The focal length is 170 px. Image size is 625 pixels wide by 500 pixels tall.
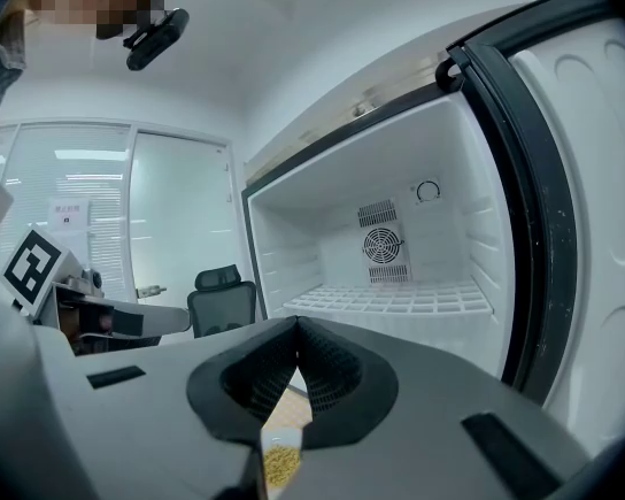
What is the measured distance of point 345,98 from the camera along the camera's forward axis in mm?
1037

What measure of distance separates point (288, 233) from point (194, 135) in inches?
66.12

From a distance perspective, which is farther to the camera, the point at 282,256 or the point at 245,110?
the point at 245,110

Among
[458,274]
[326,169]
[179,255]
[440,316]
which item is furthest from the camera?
[179,255]

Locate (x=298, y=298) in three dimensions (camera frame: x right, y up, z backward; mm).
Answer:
(-32, -111, -394)

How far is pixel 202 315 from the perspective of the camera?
1043mm

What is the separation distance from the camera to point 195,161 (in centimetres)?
127.6

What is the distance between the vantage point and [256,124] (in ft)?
4.98

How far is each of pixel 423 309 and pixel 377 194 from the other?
263mm

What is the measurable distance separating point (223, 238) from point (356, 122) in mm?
1526

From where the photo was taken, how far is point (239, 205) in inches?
61.33

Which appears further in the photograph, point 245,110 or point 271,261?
point 245,110

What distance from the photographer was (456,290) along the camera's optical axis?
0.24 meters

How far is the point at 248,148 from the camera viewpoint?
1.62 m

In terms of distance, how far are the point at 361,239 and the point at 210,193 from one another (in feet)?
4.93

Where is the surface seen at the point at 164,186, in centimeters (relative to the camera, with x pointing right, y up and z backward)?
(-118.4, 49.0, -106.3)

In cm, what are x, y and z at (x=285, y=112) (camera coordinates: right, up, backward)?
(-22.3, 121.0, -124.7)

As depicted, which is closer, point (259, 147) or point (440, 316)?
point (440, 316)

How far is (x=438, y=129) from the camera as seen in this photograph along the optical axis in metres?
0.16

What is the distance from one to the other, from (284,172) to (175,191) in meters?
1.43

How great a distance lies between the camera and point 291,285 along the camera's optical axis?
39.1cm

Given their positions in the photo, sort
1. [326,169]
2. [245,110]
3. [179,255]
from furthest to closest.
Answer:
[245,110] > [179,255] > [326,169]

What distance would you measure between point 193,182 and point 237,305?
1.12 metres
